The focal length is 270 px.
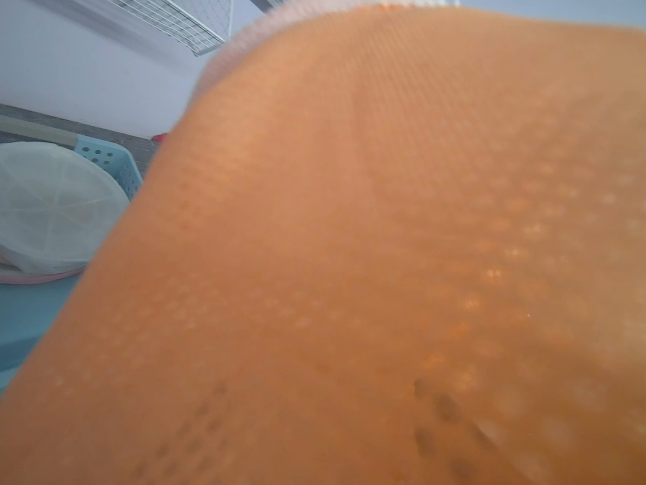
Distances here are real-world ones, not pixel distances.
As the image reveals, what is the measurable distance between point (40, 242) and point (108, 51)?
328mm

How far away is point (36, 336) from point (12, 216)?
13.1 cm

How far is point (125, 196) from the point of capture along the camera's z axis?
0.406 m

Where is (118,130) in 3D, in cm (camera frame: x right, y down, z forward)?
(-42.2, -21.7, 55.1)

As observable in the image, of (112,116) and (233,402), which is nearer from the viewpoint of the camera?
(233,402)

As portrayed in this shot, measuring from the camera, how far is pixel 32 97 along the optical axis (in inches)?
16.97

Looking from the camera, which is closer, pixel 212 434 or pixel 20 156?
pixel 212 434

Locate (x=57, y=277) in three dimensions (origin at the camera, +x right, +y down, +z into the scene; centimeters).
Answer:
(-32.5, 3.9, 32.8)

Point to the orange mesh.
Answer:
(388, 211)

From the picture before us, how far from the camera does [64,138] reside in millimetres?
360

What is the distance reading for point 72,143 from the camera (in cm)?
36.9

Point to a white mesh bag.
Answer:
(41, 201)

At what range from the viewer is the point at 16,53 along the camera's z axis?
383 mm

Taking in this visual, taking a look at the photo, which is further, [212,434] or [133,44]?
[133,44]

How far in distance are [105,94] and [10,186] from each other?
0.865 ft

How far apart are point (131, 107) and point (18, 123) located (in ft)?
0.788

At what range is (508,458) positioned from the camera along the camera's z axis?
4.8 centimetres

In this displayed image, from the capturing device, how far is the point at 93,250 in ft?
1.141

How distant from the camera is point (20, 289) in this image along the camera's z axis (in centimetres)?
30.2
